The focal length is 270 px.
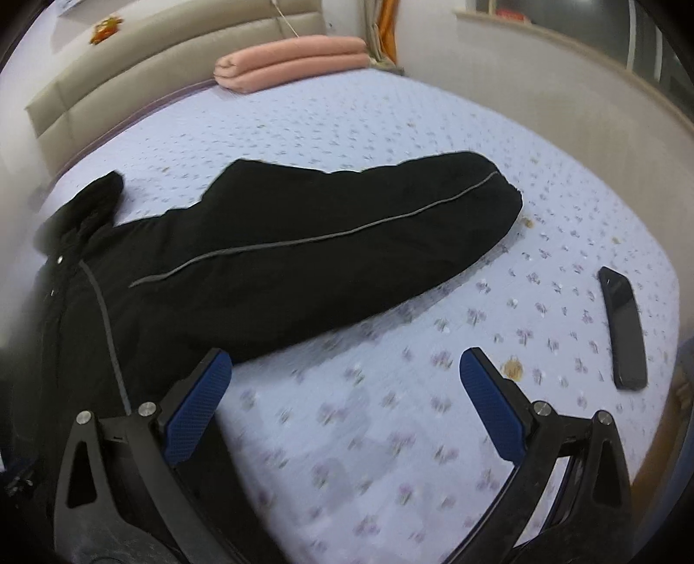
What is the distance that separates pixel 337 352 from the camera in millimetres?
190

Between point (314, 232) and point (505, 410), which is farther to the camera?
point (314, 232)

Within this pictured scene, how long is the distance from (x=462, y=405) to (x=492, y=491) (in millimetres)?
67

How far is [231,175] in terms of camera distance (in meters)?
0.246

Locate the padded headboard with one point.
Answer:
(130, 83)

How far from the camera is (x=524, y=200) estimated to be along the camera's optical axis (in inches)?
11.05

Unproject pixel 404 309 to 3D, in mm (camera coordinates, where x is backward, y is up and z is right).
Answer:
(-205, -15, 46)

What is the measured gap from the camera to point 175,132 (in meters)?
0.615

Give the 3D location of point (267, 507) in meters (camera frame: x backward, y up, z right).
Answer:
(-0.124, -0.136, -0.048)

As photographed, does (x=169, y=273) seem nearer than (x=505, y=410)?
No

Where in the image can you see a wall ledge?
[580,48]

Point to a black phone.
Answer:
(625, 330)

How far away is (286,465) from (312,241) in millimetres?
170

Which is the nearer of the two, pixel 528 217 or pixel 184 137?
pixel 528 217

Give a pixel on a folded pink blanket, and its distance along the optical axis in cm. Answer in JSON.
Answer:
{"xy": [291, 66], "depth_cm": 75.2}

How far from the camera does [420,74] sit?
51.90 inches

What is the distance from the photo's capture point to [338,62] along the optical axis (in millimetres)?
818

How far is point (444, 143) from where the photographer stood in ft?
1.253

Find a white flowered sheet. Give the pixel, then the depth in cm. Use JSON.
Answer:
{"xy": [391, 425], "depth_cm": 15.6}

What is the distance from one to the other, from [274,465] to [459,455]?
119 mm

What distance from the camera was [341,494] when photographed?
0.132m

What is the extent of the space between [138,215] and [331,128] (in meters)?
0.384
